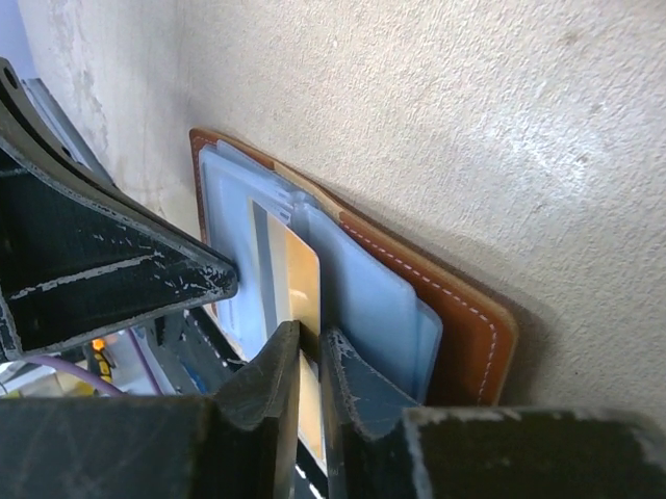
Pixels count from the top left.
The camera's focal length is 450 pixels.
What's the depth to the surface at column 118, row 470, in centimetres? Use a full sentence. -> The camera sees the surface at column 118, row 470 at a depth of 2.9 centimetres.
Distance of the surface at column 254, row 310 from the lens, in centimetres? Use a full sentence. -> Seen from the camera, the surface at column 254, row 310 lies at a depth of 18.3 centimetres.
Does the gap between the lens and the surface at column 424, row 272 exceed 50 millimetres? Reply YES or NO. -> YES
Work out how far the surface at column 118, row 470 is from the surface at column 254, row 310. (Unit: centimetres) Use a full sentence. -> Going straight from the surface at column 118, row 470 to the surface at column 254, row 310 covers 15.5 centimetres.
